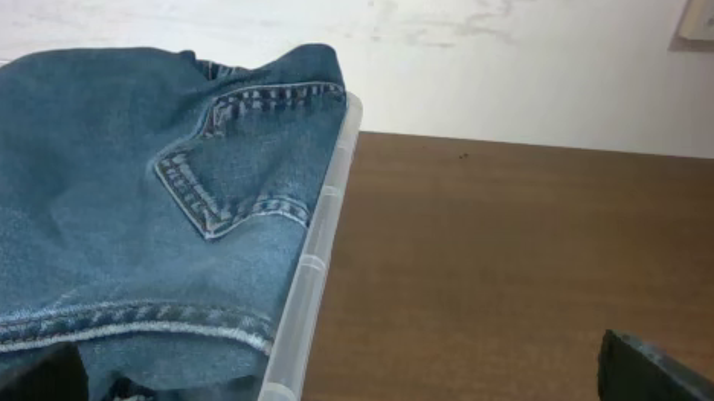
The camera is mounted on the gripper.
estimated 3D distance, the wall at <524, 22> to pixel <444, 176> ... 19.4 cm
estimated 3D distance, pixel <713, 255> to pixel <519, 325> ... 22.7 cm
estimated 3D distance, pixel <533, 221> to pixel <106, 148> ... 37.5 cm
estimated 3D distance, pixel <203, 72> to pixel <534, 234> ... 32.0 cm
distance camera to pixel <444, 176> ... 54.1 cm
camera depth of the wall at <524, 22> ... 55.5 cm
